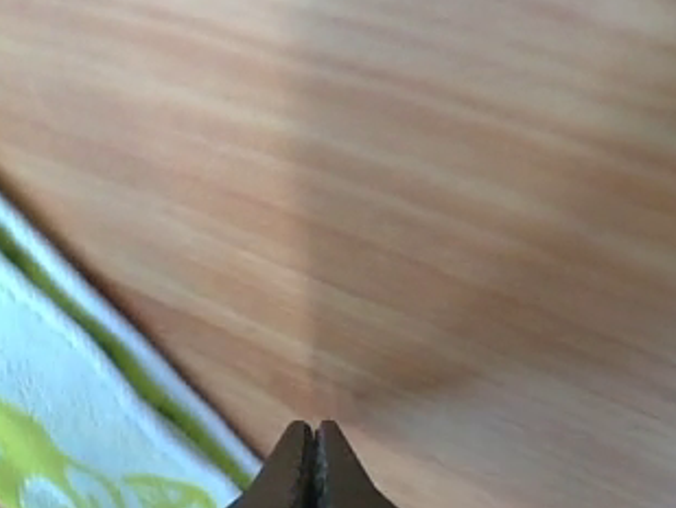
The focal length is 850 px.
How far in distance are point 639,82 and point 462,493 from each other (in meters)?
0.086

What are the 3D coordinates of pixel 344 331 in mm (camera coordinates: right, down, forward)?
(1, 12, 132)

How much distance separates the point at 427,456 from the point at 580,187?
0.067 metres

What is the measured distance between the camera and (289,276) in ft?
0.429

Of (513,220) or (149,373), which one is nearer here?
(513,220)

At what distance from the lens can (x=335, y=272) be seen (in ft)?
0.407

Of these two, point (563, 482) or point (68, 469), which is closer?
point (563, 482)

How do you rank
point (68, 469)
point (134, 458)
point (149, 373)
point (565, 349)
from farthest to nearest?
point (68, 469) > point (134, 458) > point (149, 373) > point (565, 349)

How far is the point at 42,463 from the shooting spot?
0.247m

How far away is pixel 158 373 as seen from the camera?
0.174 meters

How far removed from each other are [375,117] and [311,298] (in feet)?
0.129

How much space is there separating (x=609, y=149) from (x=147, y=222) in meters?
0.083

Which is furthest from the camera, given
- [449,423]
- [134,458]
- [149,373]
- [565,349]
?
[134,458]

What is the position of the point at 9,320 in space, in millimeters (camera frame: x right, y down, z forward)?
(-73, 15, 187)

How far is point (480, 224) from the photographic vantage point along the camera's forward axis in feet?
0.335

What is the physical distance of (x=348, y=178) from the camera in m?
0.110

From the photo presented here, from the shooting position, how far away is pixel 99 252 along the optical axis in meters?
0.161

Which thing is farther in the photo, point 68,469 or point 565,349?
point 68,469

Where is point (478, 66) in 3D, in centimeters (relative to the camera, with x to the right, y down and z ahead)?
(1.4, -1.9, 8.9)

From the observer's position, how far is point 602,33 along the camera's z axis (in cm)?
7.9

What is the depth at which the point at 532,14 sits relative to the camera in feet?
0.269

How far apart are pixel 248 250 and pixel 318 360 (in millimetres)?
23
